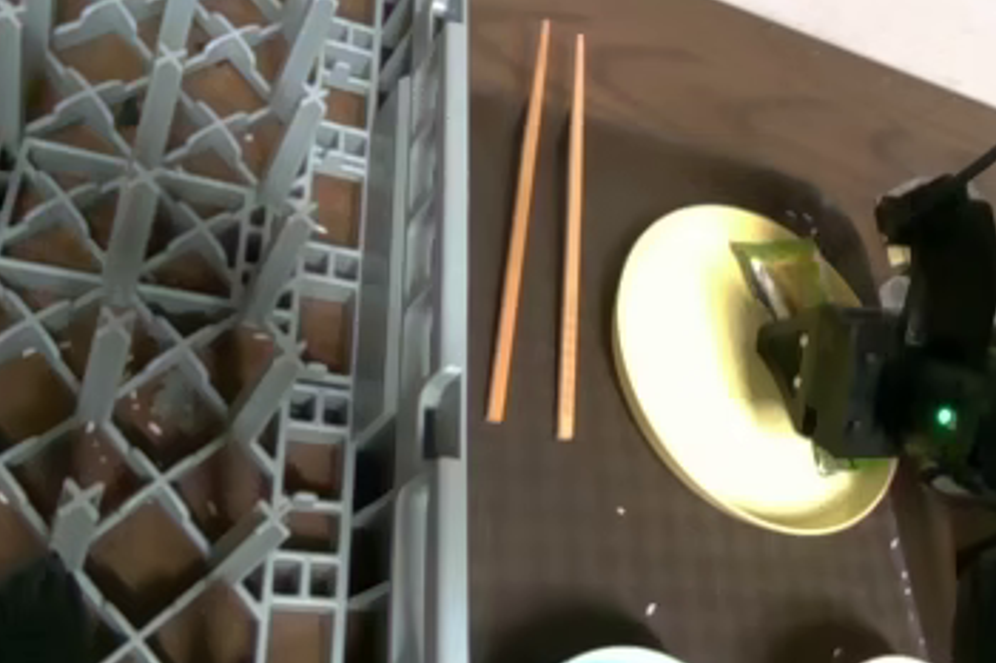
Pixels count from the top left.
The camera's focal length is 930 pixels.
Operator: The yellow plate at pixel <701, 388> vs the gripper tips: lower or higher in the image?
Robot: In the image, the yellow plate at pixel <701, 388> appears higher than the gripper tips.
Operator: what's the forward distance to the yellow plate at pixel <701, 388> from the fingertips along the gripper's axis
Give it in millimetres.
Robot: Approx. 334 millimetres.
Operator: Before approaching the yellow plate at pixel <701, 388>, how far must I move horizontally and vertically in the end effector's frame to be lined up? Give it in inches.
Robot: The gripper should go 3.9 inches to the right and 7.6 inches down.
